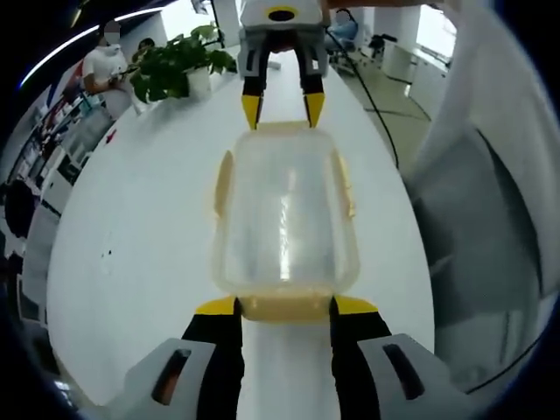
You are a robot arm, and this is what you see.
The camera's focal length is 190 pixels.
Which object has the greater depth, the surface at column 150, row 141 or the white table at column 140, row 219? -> the surface at column 150, row 141
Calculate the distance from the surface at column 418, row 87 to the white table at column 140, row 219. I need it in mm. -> approximately 3269 mm
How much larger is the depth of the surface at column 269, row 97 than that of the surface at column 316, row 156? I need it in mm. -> approximately 220 mm
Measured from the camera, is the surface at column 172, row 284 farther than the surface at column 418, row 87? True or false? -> false
